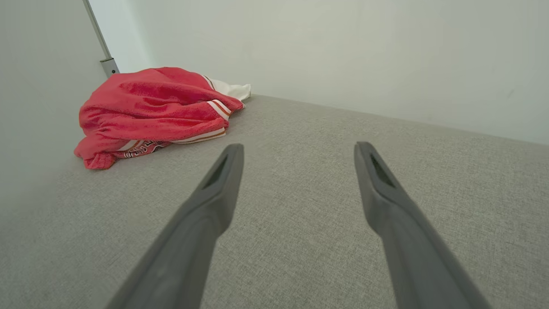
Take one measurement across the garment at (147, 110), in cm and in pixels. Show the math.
Actual span ≈ 24.5 cm
Opposite edges: (82, 129), (238, 85)
Span in the image = sqrt((238 - 82)^2 + (129 - 85)^2) = 162 px
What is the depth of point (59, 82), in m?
0.863
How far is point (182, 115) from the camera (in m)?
0.372
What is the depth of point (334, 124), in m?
0.378
